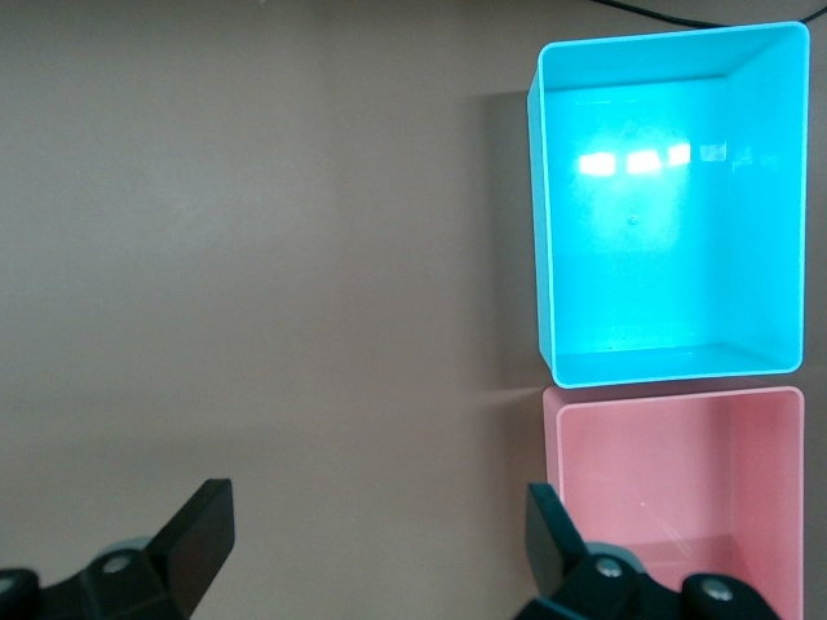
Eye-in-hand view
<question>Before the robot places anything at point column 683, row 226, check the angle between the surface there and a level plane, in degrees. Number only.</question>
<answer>0</answer>
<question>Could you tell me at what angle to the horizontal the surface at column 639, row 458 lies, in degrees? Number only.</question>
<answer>0</answer>
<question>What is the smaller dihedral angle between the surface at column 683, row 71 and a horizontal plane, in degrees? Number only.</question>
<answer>83</answer>
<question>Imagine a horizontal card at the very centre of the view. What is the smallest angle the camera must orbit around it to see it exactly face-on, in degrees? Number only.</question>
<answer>7</answer>
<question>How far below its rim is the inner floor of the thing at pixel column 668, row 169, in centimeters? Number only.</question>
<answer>9</answer>
